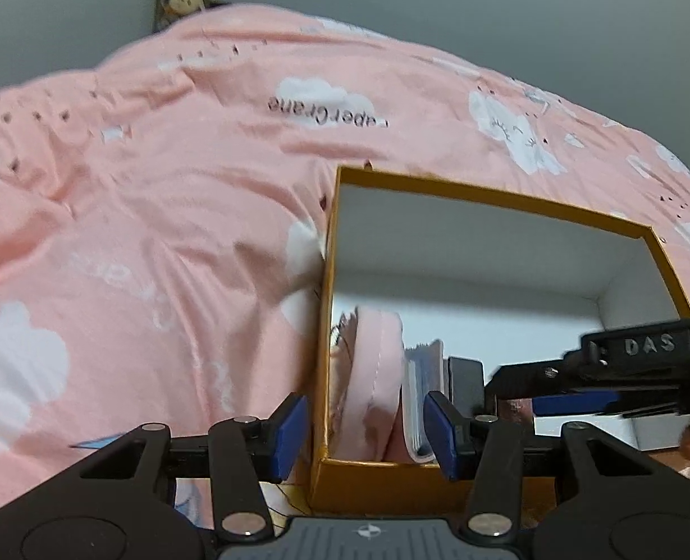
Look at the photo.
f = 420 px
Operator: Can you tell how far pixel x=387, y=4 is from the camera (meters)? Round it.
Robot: Judging by eye, pixel x=387, y=4 is 1.65 m from the camera.
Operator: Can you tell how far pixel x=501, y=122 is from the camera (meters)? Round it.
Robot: Judging by eye, pixel x=501, y=122 is 0.70 m from the camera.
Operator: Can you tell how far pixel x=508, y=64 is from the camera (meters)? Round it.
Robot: Judging by eye, pixel x=508, y=64 is 1.74 m from the camera.
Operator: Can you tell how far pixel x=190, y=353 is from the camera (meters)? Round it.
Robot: Judging by eye, pixel x=190, y=353 is 0.23 m from the camera.
